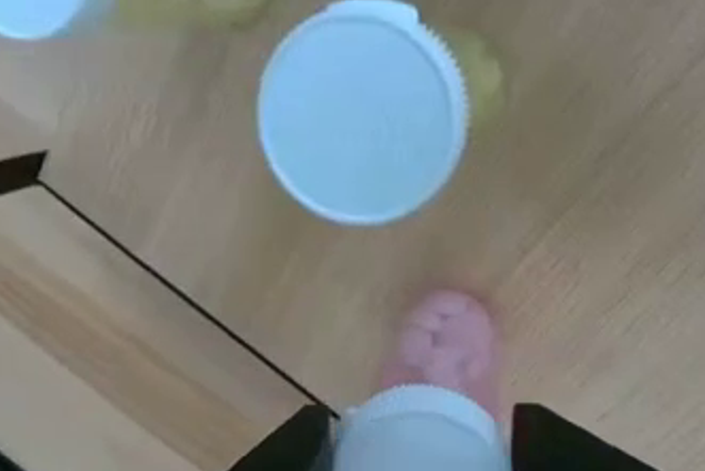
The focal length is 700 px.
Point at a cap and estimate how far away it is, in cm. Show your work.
Position in the image: (363, 103)
Edge pixels: (307, 22), (419, 205)
Span in the image = √((419 - 307)² + (205 - 22)²) = 215 px
True span ≈ 2.6 cm
Distance from the camera = focal length × true span / span in the image = 700 × 2.6 / 215 = 8.5 cm
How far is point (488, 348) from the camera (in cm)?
15.6
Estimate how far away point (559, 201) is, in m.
0.142
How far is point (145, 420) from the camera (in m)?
0.261
